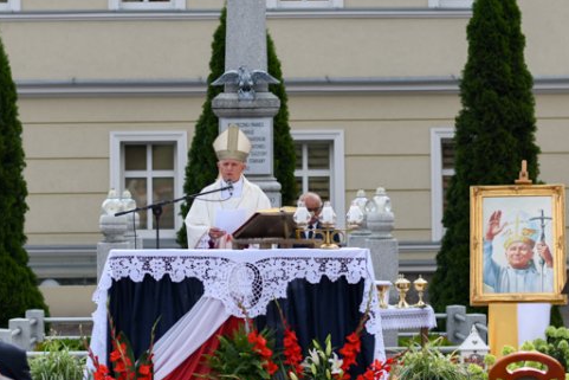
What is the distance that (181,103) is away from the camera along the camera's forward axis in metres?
21.3

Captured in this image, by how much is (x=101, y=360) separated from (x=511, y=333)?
449 centimetres

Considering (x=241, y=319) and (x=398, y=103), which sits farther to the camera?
(x=398, y=103)

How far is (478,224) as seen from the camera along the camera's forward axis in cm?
1358

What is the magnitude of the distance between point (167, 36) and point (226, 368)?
37.9 ft

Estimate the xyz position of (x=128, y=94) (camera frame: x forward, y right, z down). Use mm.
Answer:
(21254, -2186, -1342)

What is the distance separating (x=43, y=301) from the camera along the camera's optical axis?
18474 mm

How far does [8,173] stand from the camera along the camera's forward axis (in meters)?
18.4

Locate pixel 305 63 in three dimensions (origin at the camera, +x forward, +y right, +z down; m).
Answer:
(21.21, 0.30, -1.77)

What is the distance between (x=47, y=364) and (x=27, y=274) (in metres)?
7.77

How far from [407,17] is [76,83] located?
186 inches

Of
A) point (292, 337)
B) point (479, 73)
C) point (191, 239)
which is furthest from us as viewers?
point (479, 73)

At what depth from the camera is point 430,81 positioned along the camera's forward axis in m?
21.2

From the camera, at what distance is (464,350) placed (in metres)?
12.4

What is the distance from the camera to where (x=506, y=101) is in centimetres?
1825

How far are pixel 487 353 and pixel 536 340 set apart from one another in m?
0.44

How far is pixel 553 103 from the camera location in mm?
21474

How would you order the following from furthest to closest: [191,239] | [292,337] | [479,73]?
[479,73]
[191,239]
[292,337]

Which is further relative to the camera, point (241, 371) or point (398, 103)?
point (398, 103)

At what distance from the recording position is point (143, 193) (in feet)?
70.4

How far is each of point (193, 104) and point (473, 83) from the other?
4552 millimetres

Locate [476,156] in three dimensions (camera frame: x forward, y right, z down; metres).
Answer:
(18.29, 2.30, -0.40)
